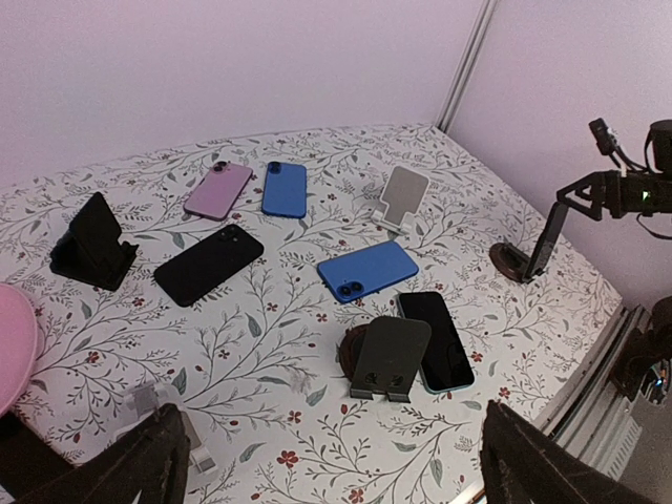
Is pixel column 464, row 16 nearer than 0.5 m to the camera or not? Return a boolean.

false

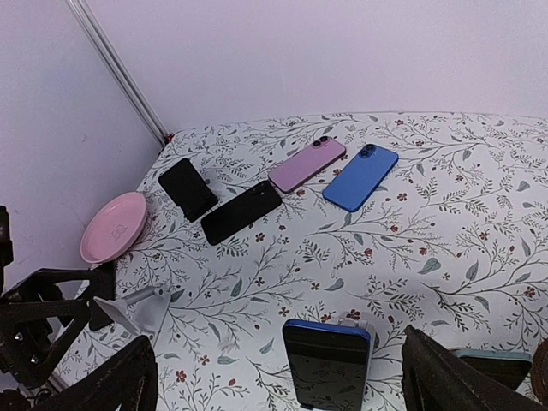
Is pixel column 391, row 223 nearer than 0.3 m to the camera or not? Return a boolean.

false

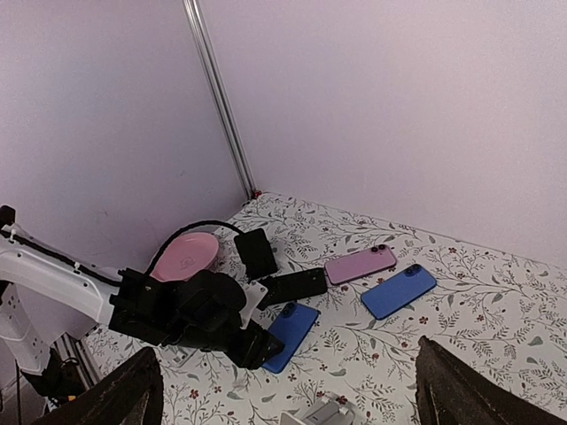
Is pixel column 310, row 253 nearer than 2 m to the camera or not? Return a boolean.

true

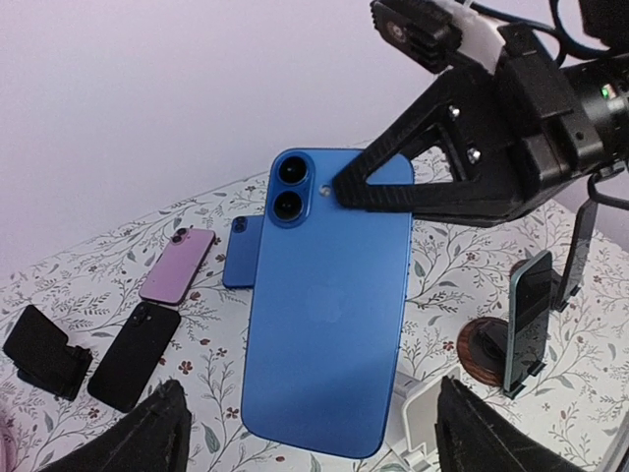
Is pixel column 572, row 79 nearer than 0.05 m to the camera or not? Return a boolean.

false

